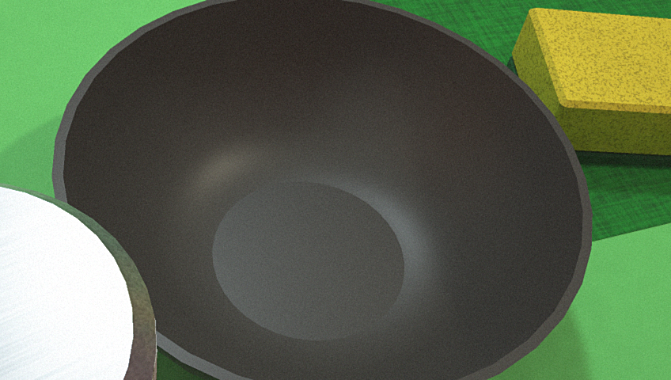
**I'd like the distance from the camera to the surface at 197,300.**
0.280 m

**What depth would a depth sensor at the camera report for the bowl @ 328,192?**
0.320 m

**Identify whichever of the surface at 161,226 and the surface at 630,49 lies farther from the camera.**
the surface at 630,49

**What distance is the surface at 373,271 from the camera at?**
0.301 m

**Distance from the surface at 373,271 to the bowl @ 328,192?**
0.036 m

**What's the depth to the surface at 473,39?**
0.397 m

**Tell me the distance from the viewpoint to the surface at 238,29.**
0.310 m

